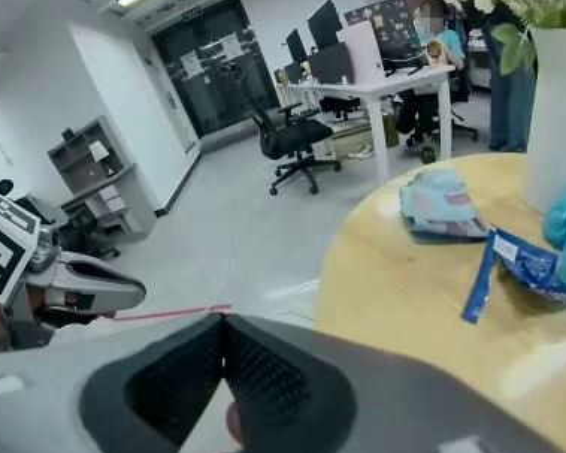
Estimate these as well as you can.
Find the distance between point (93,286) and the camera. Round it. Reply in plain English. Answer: The distance between the camera and point (93,286) comes out to 17 cm.
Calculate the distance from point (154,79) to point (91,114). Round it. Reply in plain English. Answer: Between point (154,79) and point (91,114), the distance is 173 cm.
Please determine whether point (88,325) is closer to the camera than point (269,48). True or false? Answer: True
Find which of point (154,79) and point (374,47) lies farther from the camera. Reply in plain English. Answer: Comparing how far point (154,79) and point (374,47) are from the camera, the farther is point (154,79).
